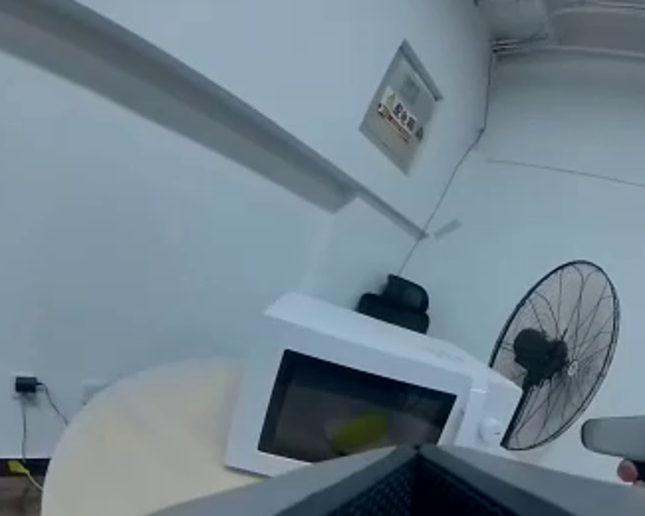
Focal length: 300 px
Operator: Relative to the camera, is the point at (189, 399) nearer than the point at (562, 181)?
Robot: yep
Operator: is the camera less than 0.7 m away from the point at (350, 302)
Robot: nope
Operator: Measure how much further back the point at (578, 131) is relative to the point at (578, 461). I need it in m.
Robot: ~0.57 m
Operator: How far from the point at (578, 131) is the point at (515, 58) in m?
Robot: ~0.90 m
Operator: From where this photo was taken, how far away is the point at (515, 58) in m?
Robot: ~1.82 m
